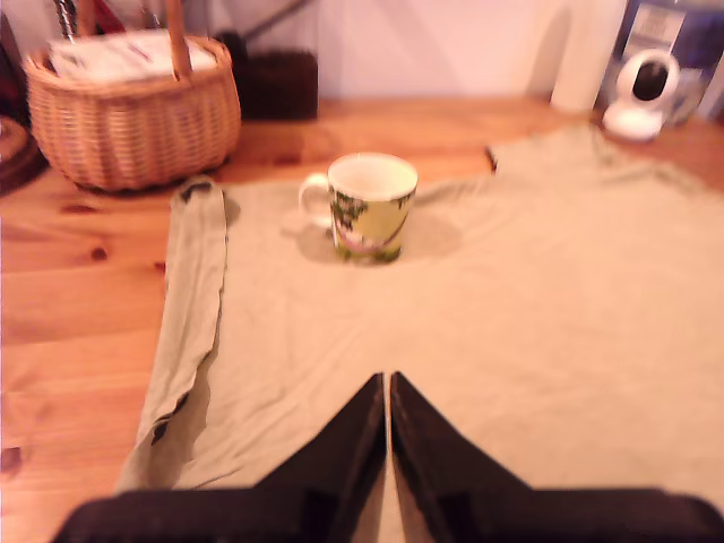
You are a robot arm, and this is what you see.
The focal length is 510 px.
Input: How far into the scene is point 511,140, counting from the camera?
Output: Its depth is about 742 millimeters.
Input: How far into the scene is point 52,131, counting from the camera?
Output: Its depth is about 522 millimeters.
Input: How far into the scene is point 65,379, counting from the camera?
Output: Its depth is about 369 millimeters.
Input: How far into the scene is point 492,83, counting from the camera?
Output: Its depth is about 875 millimeters.
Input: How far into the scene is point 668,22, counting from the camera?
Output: Its depth is about 735 millimeters.
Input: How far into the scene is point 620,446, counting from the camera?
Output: Its depth is about 350 millimeters.
